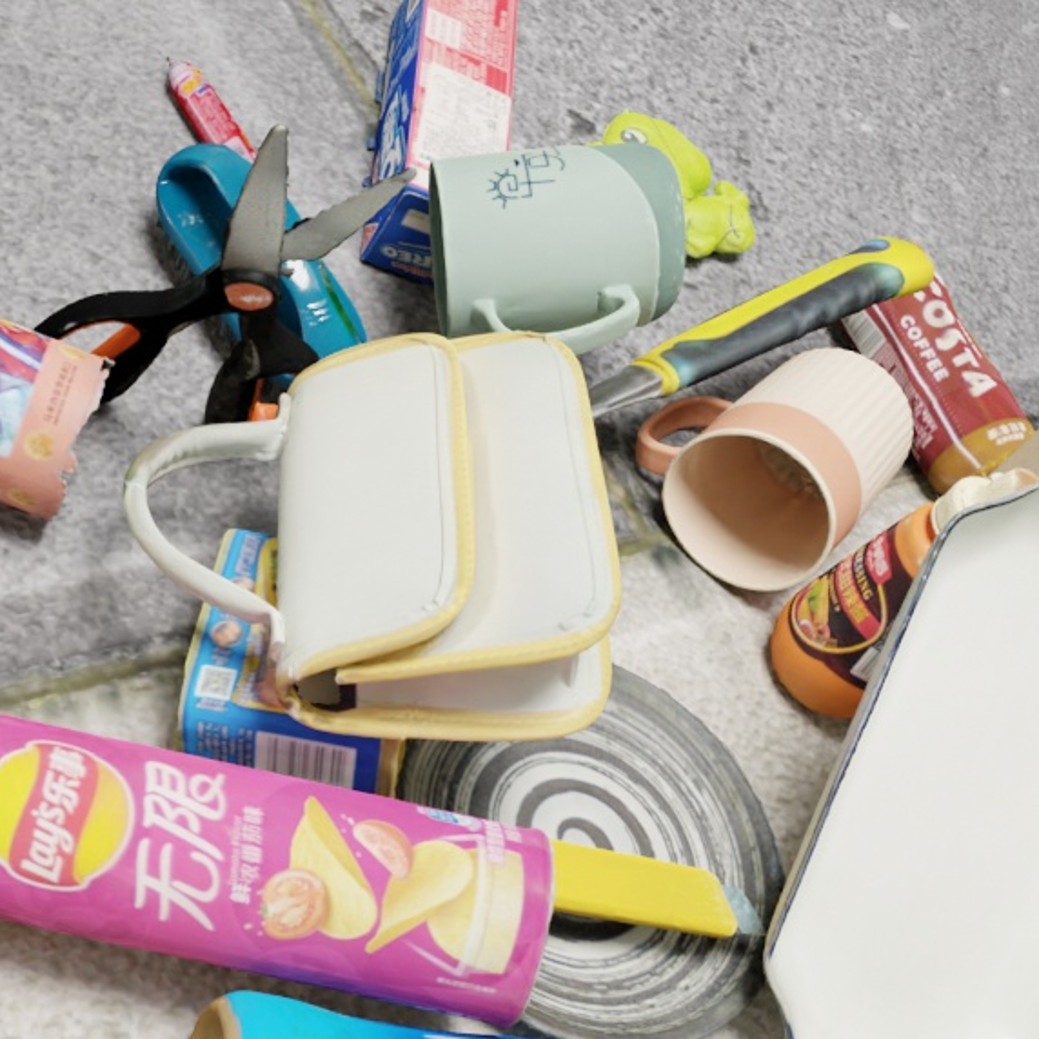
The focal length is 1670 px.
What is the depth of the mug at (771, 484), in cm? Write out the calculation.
Edge pixels: (694, 563), (886, 372)
Real span: about 13.0 cm
Span in pixels = sqrt((886 - 694)^2 + (563 - 372)^2) = 271 px
Distance from the camera = focal length * real span / span in pixels = 1670 * 13.0 / 271 = 80.1 cm
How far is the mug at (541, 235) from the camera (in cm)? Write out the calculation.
Edge pixels: (431, 248), (684, 248)
Real span: about 11.3 cm
Span in pixels = 684 - 431 = 253 px
Distance from the camera = focal length * real span / span in pixels = 1670 * 11.3 / 253 = 74.6 cm
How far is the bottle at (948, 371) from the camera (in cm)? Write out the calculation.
Edge pixels: (893, 296), (991, 471)
Real span: about 10.7 cm
Span in pixels = sqrt((991 - 893)^2 + (471 - 296)^2) = 201 px
Distance from the camera = focal length * real span / span in pixels = 1670 * 10.7 / 201 = 88.9 cm
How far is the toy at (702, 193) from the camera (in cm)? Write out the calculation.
Edge pixels: (629, 111), (738, 254)
Real span: about 10.0 cm
Span in pixels = sqrt((738 - 629)^2 + (254 - 111)^2) = 180 px
Distance from the camera = focal length * real span / span in pixels = 1670 * 10.0 / 180 = 92.8 cm
